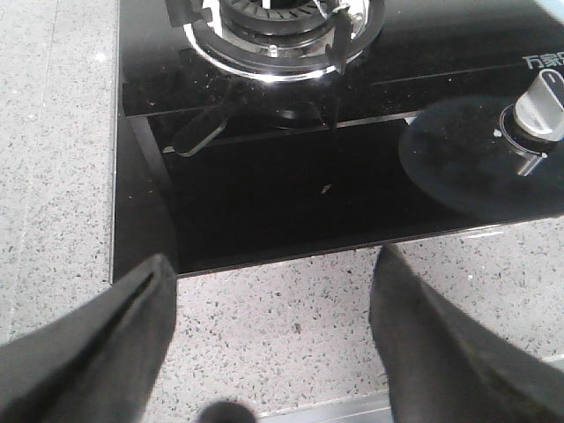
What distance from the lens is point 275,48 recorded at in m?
0.362

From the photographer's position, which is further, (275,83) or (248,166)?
(275,83)

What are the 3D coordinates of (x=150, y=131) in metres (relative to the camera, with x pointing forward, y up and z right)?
(0.335, 0.046, -0.102)

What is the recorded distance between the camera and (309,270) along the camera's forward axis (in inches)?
10.87

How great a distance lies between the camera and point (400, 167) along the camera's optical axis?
12.41 inches

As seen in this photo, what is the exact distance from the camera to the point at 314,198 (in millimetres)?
302

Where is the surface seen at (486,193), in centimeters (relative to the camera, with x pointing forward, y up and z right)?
(30.3, -0.1, 14.2)

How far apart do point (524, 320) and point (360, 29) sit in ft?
0.859

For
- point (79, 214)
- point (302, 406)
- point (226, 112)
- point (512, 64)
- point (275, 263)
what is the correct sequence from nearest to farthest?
point (302, 406) < point (275, 263) < point (79, 214) < point (226, 112) < point (512, 64)

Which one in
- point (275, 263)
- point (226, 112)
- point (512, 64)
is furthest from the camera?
point (512, 64)

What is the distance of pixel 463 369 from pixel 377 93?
0.303m

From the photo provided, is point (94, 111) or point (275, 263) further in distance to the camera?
point (94, 111)

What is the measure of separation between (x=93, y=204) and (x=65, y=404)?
25.9 centimetres

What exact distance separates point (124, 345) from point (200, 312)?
18.5 cm

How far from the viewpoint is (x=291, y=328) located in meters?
0.257

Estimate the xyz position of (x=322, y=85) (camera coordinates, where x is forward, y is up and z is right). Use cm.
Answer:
(36.0, 8.9, 3.3)

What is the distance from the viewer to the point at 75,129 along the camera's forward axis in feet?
1.115

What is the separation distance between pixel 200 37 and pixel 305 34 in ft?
0.292

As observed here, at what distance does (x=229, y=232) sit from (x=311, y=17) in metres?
0.190

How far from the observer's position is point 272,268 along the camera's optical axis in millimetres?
277

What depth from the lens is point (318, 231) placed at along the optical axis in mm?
289

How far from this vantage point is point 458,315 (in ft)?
0.283

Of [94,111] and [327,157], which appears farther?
[94,111]
